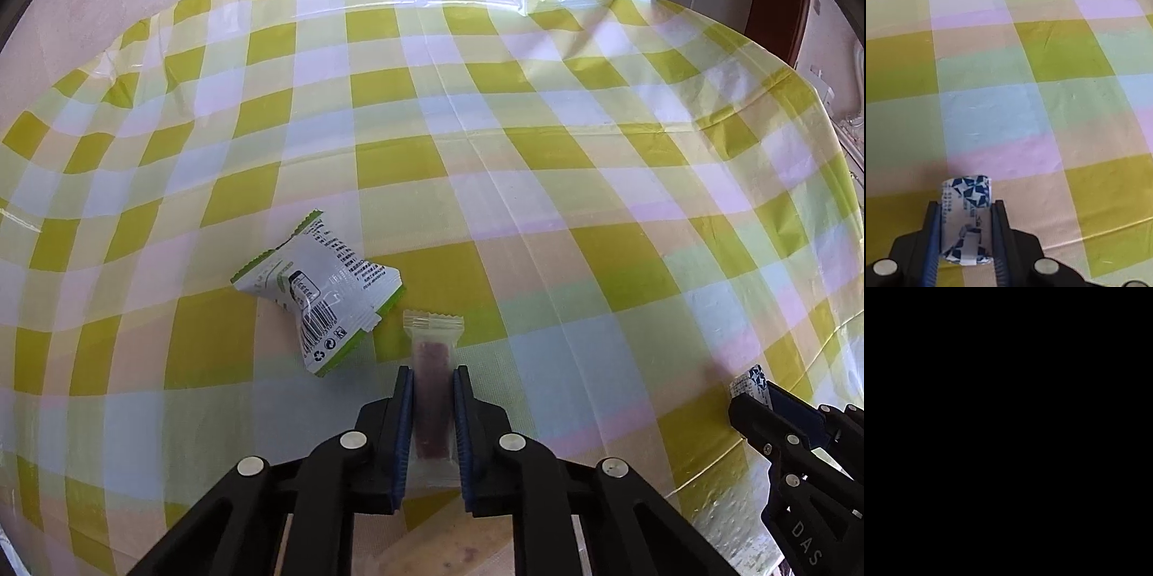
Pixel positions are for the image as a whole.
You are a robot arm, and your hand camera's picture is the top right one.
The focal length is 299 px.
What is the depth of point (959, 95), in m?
0.167
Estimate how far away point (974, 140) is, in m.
0.153
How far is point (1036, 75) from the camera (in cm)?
17.3
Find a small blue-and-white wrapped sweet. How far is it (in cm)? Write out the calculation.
Position in the image: (967, 226)
Edges: (965, 265), (966, 176)
Size in the image = √((966 - 965)² + (265 - 176)²) = 89 px
Real size ≈ 3.6 cm
Depth = focal length × real size / size in the image = 299 × 3.6 / 89 = 12.1 cm
